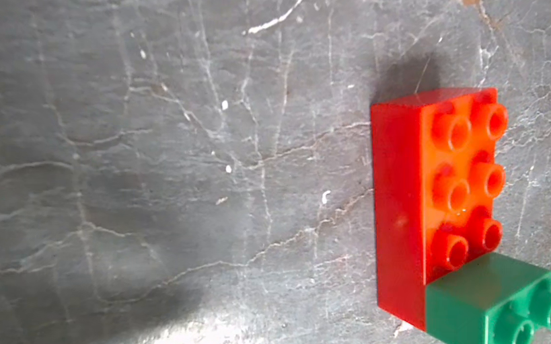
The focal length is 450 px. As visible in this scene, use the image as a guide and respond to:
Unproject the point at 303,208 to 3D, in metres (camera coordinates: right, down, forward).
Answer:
(0.007, 0.010, 0.128)

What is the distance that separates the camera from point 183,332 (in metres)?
0.111

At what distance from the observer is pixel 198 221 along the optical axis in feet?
0.360

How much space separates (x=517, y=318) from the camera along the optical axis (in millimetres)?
121

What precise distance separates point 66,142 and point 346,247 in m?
0.086

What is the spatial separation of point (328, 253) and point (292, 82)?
1.92 inches

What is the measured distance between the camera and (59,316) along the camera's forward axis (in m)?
0.093

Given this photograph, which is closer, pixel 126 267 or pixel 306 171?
pixel 126 267

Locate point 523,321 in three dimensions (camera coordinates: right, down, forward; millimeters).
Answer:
(63, 37, 119)

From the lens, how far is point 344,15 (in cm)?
12.7

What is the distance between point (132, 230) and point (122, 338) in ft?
0.082

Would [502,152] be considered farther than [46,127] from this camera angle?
Yes

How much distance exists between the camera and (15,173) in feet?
0.281

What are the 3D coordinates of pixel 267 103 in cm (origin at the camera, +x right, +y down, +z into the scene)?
(-0.3, -1.6, 11.7)

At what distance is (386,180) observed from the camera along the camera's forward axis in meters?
0.138

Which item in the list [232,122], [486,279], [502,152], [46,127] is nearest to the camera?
[46,127]

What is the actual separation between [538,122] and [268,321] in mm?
135

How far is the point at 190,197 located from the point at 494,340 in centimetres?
8.7

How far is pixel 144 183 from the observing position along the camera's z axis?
101 millimetres

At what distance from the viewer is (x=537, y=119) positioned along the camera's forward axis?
189 mm

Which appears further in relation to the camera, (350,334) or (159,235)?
(350,334)

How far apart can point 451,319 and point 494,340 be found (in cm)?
1.1

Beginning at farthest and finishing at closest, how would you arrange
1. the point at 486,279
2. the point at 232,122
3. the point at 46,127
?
the point at 486,279 > the point at 232,122 > the point at 46,127
